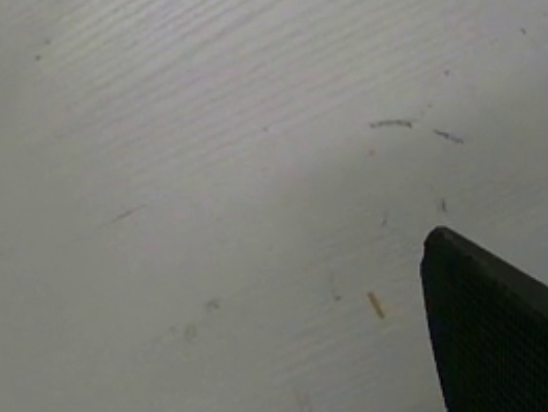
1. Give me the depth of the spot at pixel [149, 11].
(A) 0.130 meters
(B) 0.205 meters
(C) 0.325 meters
(C) 0.325 meters
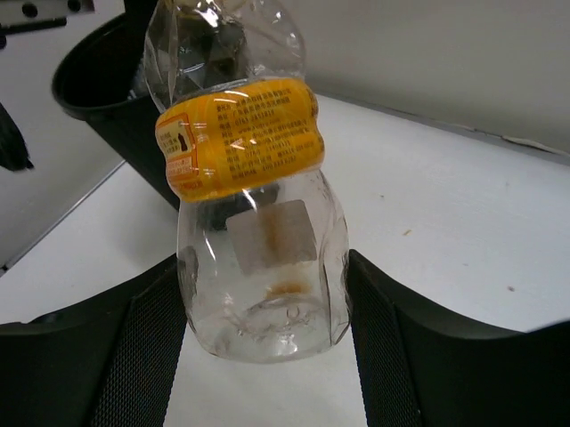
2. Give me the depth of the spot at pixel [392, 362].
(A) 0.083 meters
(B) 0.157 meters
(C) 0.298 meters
(A) 0.083 meters
